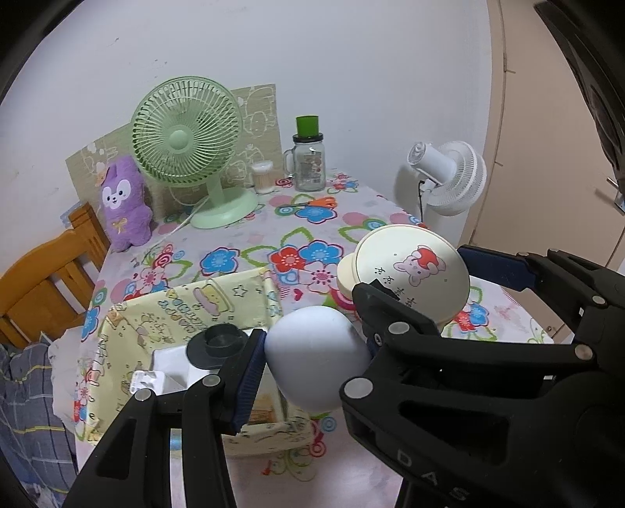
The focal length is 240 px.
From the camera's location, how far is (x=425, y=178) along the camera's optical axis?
0.710 meters

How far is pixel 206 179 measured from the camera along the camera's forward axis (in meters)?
0.406

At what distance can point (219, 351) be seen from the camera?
212 millimetres

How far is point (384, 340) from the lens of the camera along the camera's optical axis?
0.077 meters

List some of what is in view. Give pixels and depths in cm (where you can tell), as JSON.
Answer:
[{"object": "yellow patterned fabric box", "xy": [188, 305], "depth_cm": 22.5}, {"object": "white fan", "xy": [449, 176], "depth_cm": 66.5}, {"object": "wooden chair", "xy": [43, 281]}, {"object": "purple plush", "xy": [123, 203], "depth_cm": 39.9}, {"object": "green lid", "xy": [307, 126], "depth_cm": 46.7}, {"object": "black round cap", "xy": [219, 344], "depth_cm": 22.3}]

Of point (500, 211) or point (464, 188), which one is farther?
point (500, 211)

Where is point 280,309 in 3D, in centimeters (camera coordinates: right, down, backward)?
(-2.9, 3.0, -19.6)

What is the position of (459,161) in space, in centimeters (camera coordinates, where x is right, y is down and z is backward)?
(48.7, -37.4, -63.7)

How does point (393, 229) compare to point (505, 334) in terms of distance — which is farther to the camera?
point (505, 334)

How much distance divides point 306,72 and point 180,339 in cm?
67.1

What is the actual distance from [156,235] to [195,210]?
0.119 m

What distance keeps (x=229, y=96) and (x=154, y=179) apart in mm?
210

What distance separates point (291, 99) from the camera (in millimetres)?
518

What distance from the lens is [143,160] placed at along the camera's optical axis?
319 mm

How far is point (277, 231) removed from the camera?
0.449 meters

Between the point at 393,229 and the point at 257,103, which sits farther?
the point at 257,103

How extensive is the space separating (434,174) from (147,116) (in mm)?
792

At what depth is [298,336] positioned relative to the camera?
105mm
